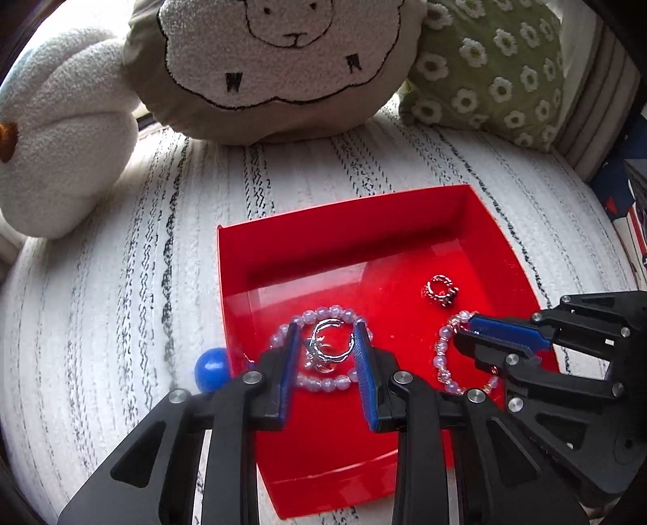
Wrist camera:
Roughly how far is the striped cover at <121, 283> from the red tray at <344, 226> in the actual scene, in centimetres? Estimated: 22.0 centimetres.
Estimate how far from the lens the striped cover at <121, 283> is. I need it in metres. Its depth is about 0.188 metres.
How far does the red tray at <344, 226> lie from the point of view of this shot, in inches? The depth is 7.0 inches.
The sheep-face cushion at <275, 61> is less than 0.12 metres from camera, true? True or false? false
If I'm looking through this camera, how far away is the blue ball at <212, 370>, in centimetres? The camera is 11.7 centimetres from the blue ball at <212, 370>.
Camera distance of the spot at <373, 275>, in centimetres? Close to 19.2 centimetres.
